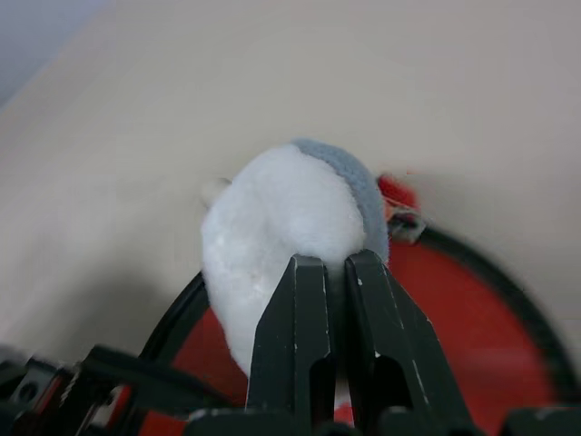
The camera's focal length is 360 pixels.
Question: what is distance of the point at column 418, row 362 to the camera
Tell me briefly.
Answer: About 2.4 inches from the camera.

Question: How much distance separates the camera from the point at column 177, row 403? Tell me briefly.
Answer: Maybe 5.4 inches.

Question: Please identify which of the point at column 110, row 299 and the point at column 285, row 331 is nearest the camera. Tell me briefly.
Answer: I'd say the point at column 285, row 331.

